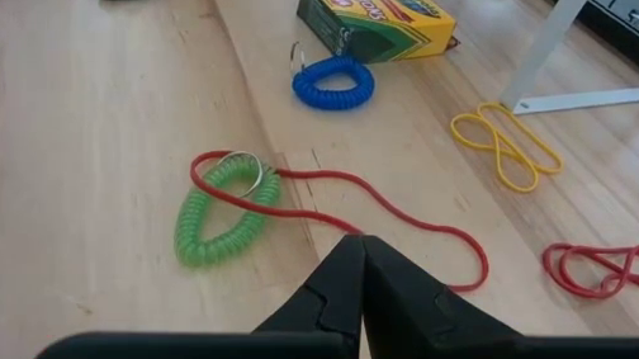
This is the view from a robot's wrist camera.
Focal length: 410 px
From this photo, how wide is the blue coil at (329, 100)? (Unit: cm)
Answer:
5.3 centimeters
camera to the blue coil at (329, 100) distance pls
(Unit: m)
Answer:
0.246 meters
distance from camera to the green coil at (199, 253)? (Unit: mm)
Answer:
167 millimeters
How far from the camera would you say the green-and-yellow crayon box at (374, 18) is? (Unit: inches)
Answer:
11.1 inches
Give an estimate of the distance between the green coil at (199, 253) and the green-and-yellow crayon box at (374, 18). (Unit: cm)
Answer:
20.1 centimeters
